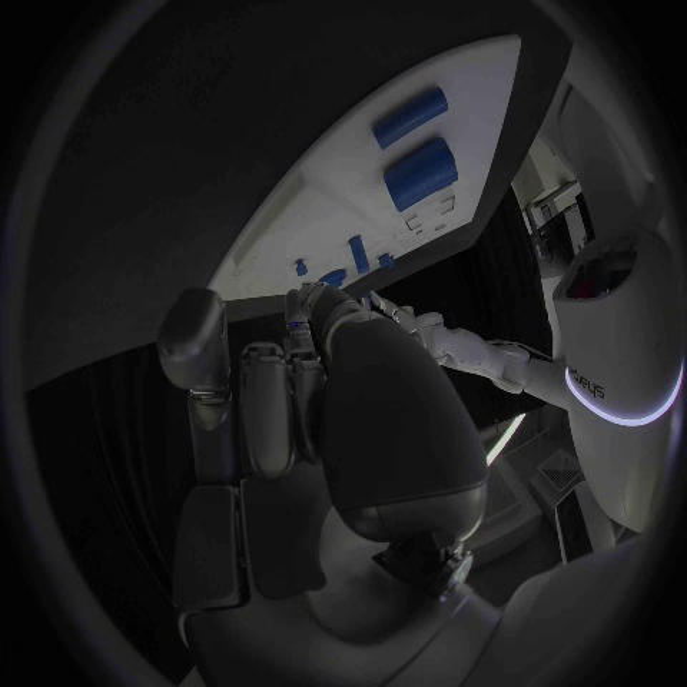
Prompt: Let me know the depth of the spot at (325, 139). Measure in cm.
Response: Roughly 9.1 cm.

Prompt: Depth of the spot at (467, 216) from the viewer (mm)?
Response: Roughly 308 mm.

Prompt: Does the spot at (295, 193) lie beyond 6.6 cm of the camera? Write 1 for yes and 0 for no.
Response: 1

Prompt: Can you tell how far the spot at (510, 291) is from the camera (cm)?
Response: Roughly 110.3 cm.

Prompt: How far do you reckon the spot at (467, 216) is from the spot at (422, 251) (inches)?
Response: Roughly 6.7 in.

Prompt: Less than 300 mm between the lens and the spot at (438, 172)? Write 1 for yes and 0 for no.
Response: 1

